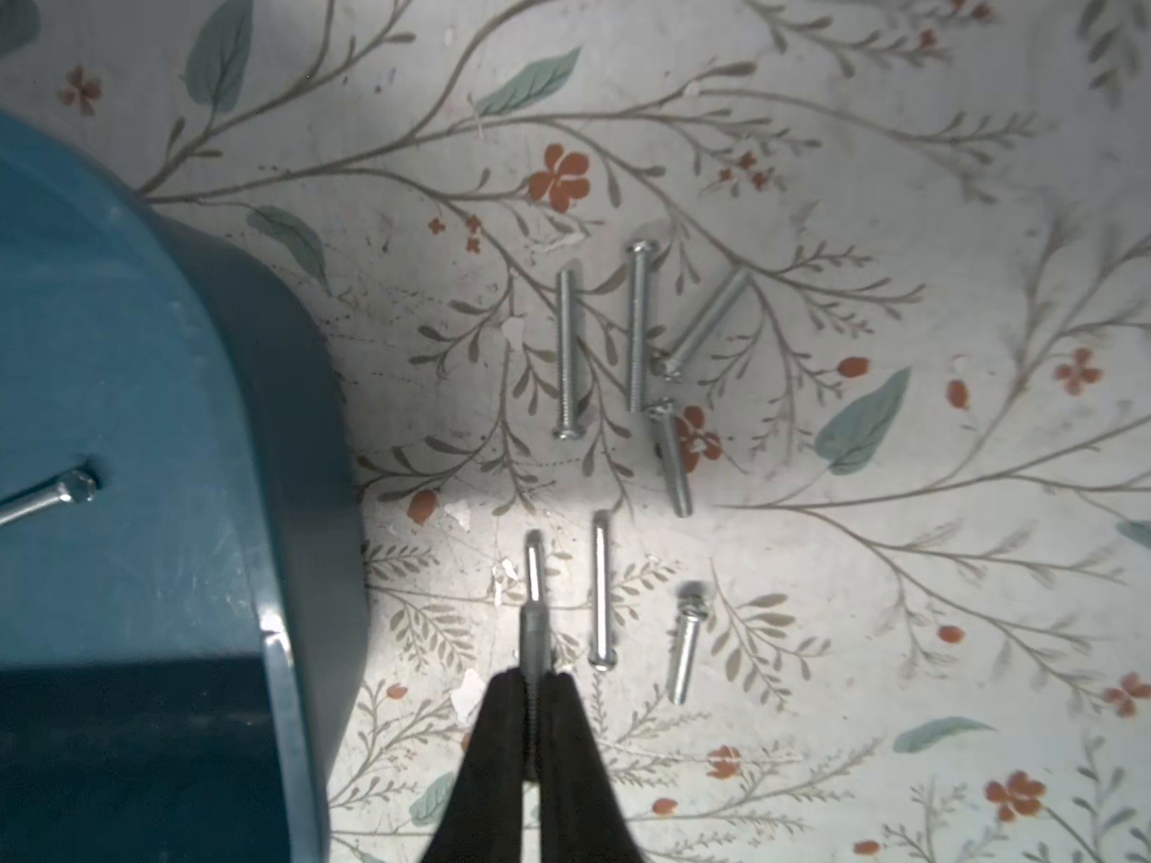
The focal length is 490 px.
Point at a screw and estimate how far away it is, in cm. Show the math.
Position in the image: (709, 316)
Endpoints: (665, 379), (744, 269)
Size in the image = √((744 - 665)² + (379 - 269)²) = 135 px
Actual size ≈ 3.4 cm
Distance = focal length × actual size / size in the image = 490 × 3.4 / 135 = 12.3 cm
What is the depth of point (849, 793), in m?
0.164
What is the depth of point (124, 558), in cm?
14.9
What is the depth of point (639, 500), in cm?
14.5
